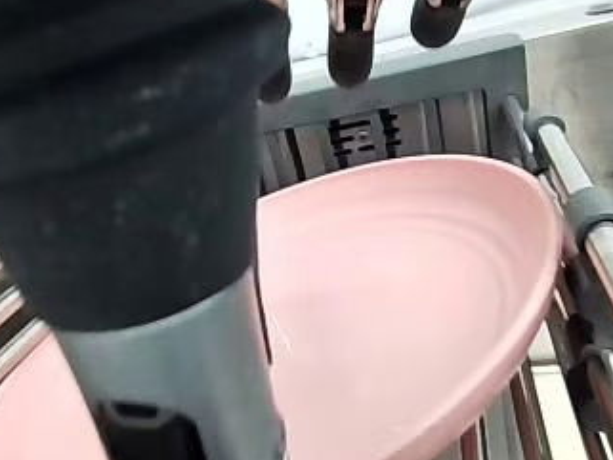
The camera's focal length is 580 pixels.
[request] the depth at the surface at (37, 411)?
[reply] Roughly 20.9 cm.
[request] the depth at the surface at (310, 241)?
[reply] Roughly 27.3 cm.
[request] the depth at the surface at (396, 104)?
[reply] Roughly 33.5 cm.
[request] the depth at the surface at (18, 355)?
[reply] Roughly 24.0 cm.
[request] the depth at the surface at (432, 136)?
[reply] Roughly 33.2 cm.
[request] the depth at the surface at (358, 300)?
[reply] Roughly 22.6 cm.
